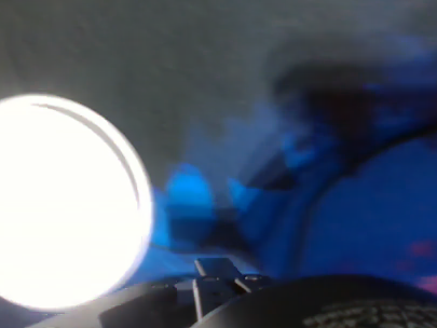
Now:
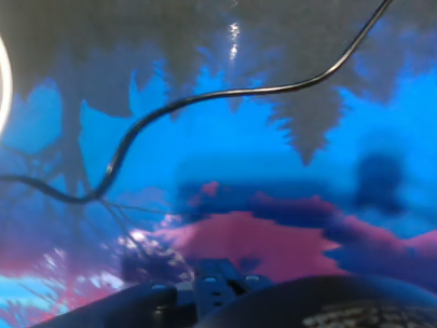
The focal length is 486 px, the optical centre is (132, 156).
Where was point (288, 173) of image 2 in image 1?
out of view
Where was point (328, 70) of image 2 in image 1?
out of view
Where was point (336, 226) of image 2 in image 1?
out of view
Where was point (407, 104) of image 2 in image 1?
out of view
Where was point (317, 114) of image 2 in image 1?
out of view
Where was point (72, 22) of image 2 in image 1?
[194, 93]
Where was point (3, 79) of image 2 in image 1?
[136, 178]
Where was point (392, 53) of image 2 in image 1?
out of view
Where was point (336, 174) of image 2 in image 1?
out of view
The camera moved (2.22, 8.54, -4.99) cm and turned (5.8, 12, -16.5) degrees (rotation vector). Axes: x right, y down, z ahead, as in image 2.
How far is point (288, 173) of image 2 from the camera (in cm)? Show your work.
In image 1: out of view, so can't triangulate
Depth ≈ 31.8 cm
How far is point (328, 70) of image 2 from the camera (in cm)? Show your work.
In image 1: out of view, so can't triangulate
Depth ≈ 30.4 cm
